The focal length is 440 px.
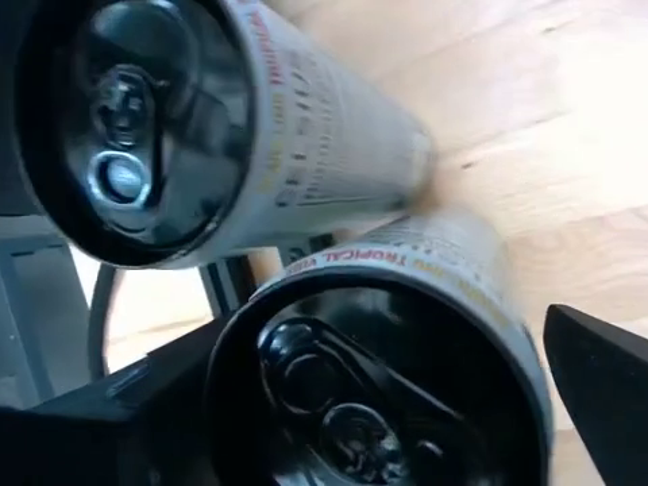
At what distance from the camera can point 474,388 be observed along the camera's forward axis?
6.9cm

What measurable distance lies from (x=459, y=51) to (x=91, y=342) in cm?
31.1

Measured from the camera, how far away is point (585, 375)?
8.3cm

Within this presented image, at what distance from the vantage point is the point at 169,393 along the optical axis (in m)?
0.066

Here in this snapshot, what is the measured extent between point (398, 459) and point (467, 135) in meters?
0.167

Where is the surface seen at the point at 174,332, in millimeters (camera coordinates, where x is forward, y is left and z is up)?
(295, 98, -60)

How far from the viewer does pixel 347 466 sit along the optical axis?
7.5cm

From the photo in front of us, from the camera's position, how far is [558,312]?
9.5 cm

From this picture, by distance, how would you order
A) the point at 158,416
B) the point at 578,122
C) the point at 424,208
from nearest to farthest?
the point at 158,416 < the point at 578,122 < the point at 424,208

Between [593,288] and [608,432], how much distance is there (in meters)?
0.131

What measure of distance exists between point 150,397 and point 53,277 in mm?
1564

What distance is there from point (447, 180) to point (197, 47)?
0.159 metres

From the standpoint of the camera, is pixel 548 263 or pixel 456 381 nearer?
pixel 456 381

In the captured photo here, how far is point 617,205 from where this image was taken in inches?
7.09

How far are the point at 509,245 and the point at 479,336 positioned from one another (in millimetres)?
146

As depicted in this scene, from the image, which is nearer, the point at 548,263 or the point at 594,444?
the point at 594,444

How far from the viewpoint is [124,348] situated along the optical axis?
0.317 meters

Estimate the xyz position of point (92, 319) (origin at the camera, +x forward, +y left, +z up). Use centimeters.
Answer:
(32.4, 16.7, -5.5)

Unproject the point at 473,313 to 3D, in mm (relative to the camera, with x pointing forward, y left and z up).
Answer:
(67, -23, -11)

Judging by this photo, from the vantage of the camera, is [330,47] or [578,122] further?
[330,47]

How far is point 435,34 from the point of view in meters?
0.203

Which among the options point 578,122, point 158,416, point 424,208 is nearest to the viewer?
point 158,416

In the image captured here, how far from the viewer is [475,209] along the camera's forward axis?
204 mm
